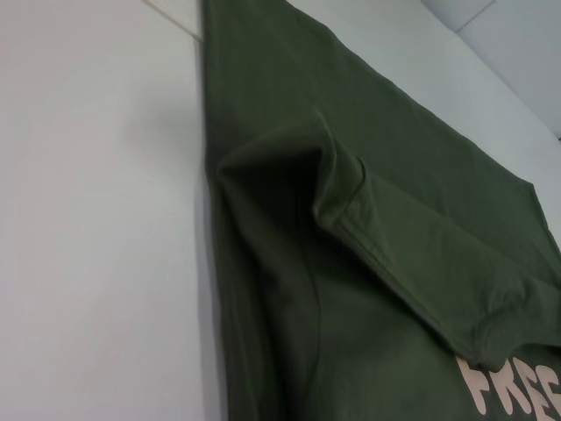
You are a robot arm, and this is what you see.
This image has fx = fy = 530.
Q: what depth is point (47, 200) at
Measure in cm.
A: 19.4 cm.
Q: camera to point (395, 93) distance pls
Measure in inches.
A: 20.9 in.
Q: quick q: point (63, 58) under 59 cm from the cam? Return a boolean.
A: True
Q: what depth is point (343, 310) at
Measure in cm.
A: 27.7 cm.
